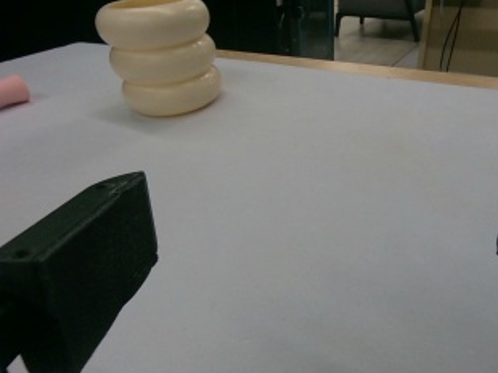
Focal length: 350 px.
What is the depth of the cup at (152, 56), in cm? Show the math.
Physical size ≈ 10.0 cm
Endpoints: (110, 64), (215, 46)
Size in the image = √((215 - 110)² + (64 - 46)²) = 107 px
Depth = focal length × physical size / size in the image = 350 × 10.0 / 107 = 32.7 cm
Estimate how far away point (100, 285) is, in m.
0.068
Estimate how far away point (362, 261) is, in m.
0.184
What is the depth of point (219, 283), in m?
0.178
